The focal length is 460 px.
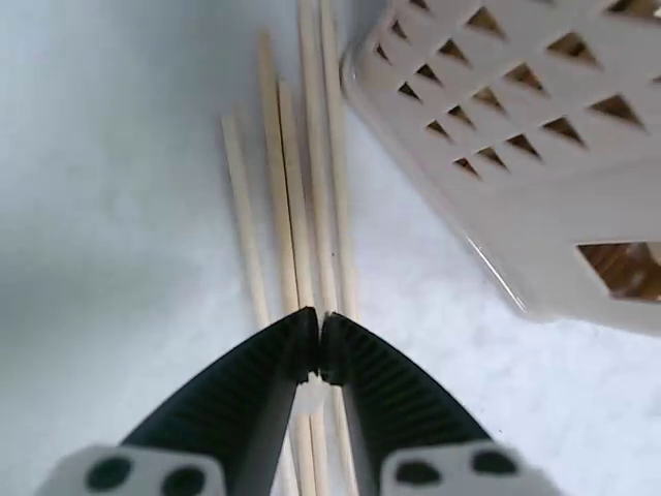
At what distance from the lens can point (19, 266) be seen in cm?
15.3

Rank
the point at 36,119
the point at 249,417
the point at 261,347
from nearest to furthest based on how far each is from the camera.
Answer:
1. the point at 249,417
2. the point at 261,347
3. the point at 36,119

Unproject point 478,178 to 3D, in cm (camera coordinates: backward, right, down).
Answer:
(-15.2, 4.5, -2.3)

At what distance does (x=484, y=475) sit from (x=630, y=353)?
17.7 centimetres

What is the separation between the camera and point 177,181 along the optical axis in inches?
6.50

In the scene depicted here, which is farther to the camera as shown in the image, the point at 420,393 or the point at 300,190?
the point at 300,190

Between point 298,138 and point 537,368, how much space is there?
0.450 ft

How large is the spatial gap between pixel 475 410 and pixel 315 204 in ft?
0.350

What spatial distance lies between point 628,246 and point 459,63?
2.76 inches

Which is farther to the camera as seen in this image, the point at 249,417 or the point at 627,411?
the point at 627,411

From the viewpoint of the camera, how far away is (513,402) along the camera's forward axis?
0.641 ft

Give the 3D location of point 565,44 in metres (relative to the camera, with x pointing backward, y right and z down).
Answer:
(-0.093, 0.044, -0.040)

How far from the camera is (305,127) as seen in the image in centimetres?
17.5

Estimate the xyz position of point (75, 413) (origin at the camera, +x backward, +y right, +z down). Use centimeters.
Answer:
(-15.7, -8.9, 5.6)

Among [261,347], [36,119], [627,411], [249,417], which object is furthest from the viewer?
[627,411]

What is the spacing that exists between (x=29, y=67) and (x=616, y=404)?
0.266 meters

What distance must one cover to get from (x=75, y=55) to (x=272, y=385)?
0.134 meters

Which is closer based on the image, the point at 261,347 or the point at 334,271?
the point at 261,347

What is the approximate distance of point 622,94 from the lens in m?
0.091

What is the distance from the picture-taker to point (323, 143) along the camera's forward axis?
17.7 centimetres

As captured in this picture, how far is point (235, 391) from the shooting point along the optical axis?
0.097m

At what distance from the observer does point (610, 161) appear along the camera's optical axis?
0.105 meters

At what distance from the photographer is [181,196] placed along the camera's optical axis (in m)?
0.165
